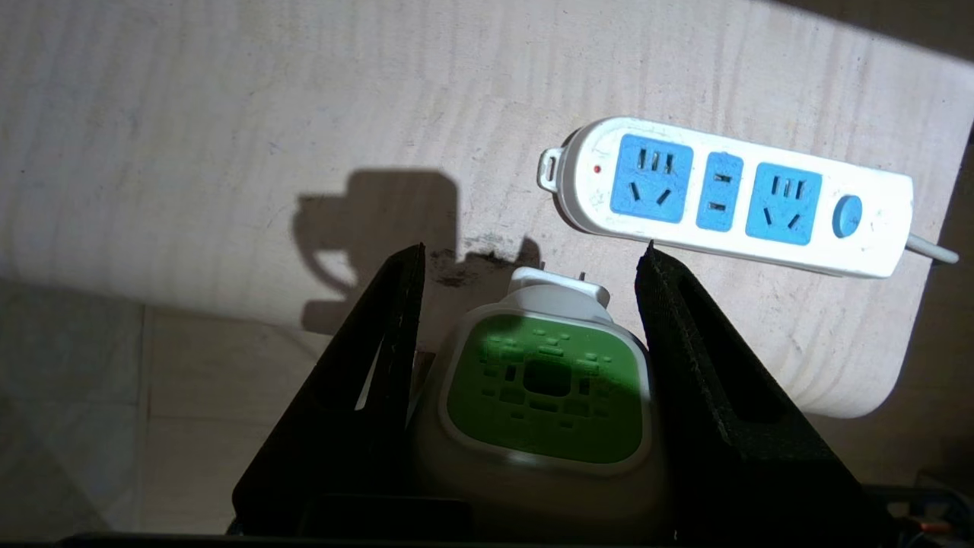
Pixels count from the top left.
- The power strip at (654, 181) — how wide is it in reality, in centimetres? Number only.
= 5.2
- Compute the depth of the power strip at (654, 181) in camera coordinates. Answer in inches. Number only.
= 8.6
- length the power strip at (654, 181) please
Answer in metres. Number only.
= 0.183
